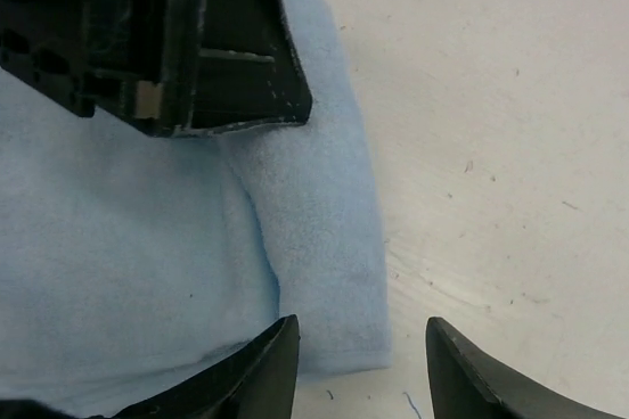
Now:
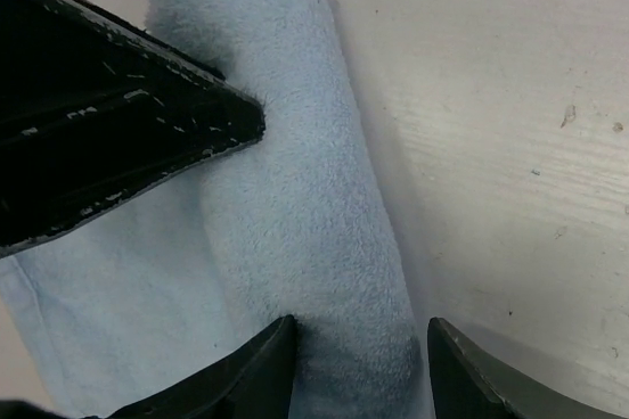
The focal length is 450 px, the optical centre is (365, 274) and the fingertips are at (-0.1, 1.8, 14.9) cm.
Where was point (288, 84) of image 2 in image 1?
[329, 95]
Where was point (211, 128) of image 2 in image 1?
[288, 102]
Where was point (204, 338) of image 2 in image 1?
[176, 291]
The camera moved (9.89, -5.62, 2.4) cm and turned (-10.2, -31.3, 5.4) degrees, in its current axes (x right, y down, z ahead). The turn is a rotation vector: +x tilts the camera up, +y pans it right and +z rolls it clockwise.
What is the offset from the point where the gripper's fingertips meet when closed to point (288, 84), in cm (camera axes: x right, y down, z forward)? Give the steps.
In image 1: (329, 95)
Lens distortion: small
Without the rotation = (329, 95) rotated by (10.2, 31.3, -5.4) degrees = (575, -42)
Disparity in x = 575 − 288 = 287 px
Pixels from centre = 575 − 365 = 210 px
Depth = (focal length × move right − pixels from centre × move ahead) ÷ disparity = (450 × 9.89 − 210 × 2.4) ÷ 287 = (4450.5 − 504) ÷ 287 = 3946.5 ÷ 287 = 13.8 cm
Right of the camera = (x − centre x) × depth ÷ focal length = (288 − 365) × 13.8 ÷ 450 = -2.4 cm
Down from the camera = (y − centre y) × depth ÷ focal length = (84 − 274) × 13.8 ÷ 450 = -5.8 cm
From the fingertips = (right, down, depth) − fingertips = (-2.4, -5.8, 13.8) − (-0.1, 1.8, 14.9) = (-2.3, -7.6, -1.1) cm
Would closing now pinch that exact spot? no
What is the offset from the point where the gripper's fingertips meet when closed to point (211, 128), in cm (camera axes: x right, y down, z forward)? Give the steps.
In image 1: (288, 102)
Lens distortion: small
Without the rotation = (288, 102) rotated by (10.2, 31.3, -5.4) degrees = (525, -15)
Disparity in x = 525 − 211 = 314 px
Pixels from centre = 525 − 365 = 160 px
Depth = (focal length × move right − pixels from centre × move ahead) ÷ disparity = (450 × 9.89 − 160 × 2.4) ÷ 314 = (4450.5 − 384) ÷ 314 = 4066.5 ÷ 314 = 13.0 cm
Right of the camera = (x − centre x) × depth ÷ focal length = (211 − 365) × 13.0 ÷ 450 = -4.4 cm
Down from the camera = (y − centre y) × depth ÷ focal length = (128 − 274) × 13.0 ÷ 450 = -4.2 cm
From the fingertips = (right, down, depth) − fingertips = (-4.4, -4.2, 13.0) − (-0.1, 1.8, 14.9) = (-4.3, -6.0, -1.9) cm
Would closing now pinch that exact spot? no
